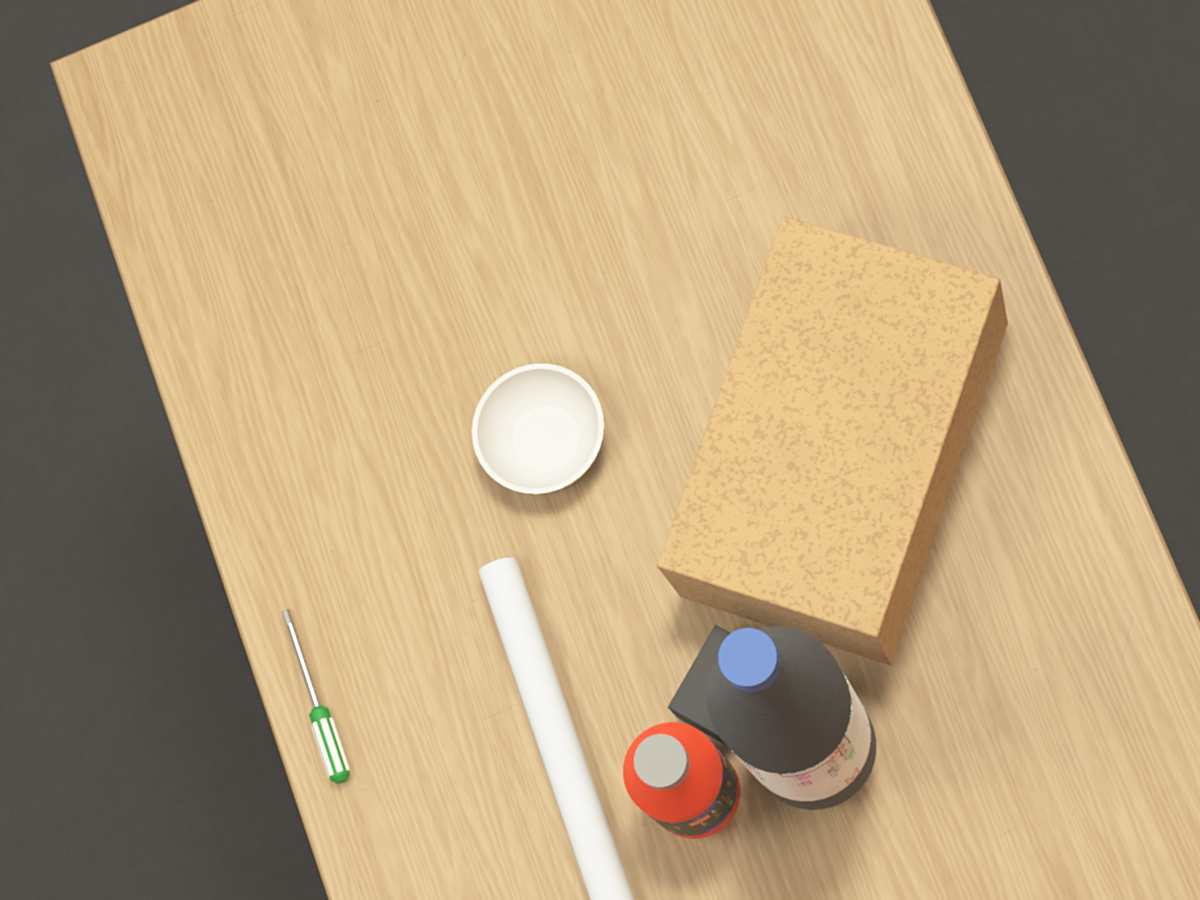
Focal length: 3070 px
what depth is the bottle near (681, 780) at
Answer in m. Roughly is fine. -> 1.7
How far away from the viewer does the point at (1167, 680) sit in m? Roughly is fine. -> 1.8
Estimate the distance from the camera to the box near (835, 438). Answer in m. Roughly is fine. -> 1.8
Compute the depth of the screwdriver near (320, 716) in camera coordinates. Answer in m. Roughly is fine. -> 1.9
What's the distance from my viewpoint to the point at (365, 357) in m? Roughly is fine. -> 2.0
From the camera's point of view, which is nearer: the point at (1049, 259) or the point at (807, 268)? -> point at (807, 268)
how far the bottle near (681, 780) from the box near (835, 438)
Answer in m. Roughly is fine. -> 0.2
